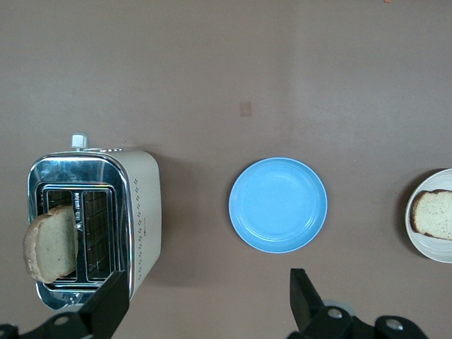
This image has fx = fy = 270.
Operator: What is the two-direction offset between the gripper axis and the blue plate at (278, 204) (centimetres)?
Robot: right 11.3 cm, then down 3.9 cm
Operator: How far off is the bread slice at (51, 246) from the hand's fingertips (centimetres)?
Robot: 32.5 cm
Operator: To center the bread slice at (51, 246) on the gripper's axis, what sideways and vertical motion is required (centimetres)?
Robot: left 23.9 cm, then down 6.1 cm
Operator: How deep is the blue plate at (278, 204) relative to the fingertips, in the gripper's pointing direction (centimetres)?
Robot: 40.0 cm
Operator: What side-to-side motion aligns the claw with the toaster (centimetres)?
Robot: left 15.9 cm
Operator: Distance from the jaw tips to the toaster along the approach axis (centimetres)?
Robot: 22.9 cm
